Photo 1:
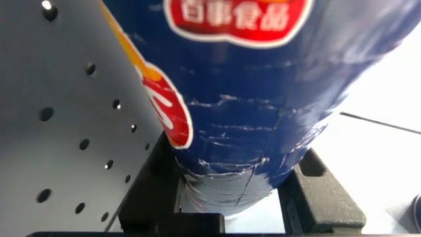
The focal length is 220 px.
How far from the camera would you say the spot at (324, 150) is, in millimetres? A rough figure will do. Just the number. 213
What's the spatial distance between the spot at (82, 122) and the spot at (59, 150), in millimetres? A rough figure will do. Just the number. 14
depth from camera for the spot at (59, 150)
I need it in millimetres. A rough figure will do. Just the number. 87
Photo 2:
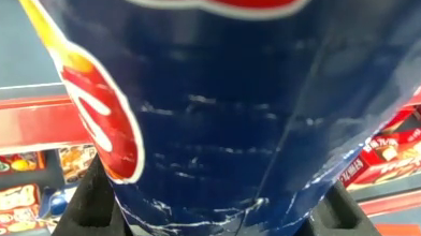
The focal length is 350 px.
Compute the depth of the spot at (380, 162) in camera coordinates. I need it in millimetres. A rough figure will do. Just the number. 586
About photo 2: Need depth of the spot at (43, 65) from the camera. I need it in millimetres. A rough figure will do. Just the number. 233
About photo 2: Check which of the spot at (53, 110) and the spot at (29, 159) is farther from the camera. spot at (29, 159)
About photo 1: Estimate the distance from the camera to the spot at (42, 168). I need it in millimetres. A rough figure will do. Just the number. 83
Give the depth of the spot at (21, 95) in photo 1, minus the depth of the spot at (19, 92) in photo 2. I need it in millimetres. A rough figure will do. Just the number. -145
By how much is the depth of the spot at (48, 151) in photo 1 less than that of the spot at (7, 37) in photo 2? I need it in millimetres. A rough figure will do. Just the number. 157
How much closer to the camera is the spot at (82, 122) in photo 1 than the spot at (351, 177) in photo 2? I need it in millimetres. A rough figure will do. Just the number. 517
